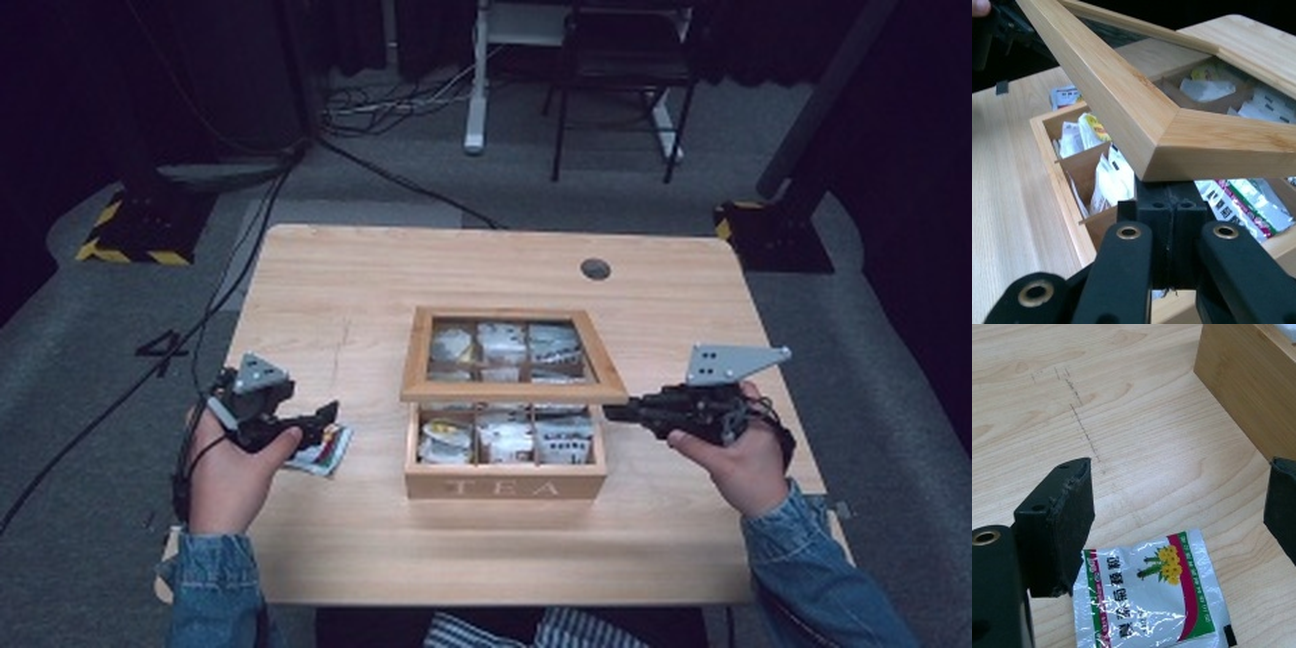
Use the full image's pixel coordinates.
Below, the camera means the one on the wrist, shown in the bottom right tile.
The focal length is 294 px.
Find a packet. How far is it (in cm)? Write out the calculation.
Pixel: (1152, 601)
Opposite edges: (1073, 601), (1220, 587)
Size in the image = sqrt((1220 - 1073)^2 + (601 - 587)^2) = 148 px
Actual size: about 8.1 cm
Distance from the camera = focal length * actual size / size in the image = 294 * 8.1 / 148 = 16.1 cm
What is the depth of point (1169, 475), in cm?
21.0
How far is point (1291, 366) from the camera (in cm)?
17.3
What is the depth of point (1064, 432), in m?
0.223
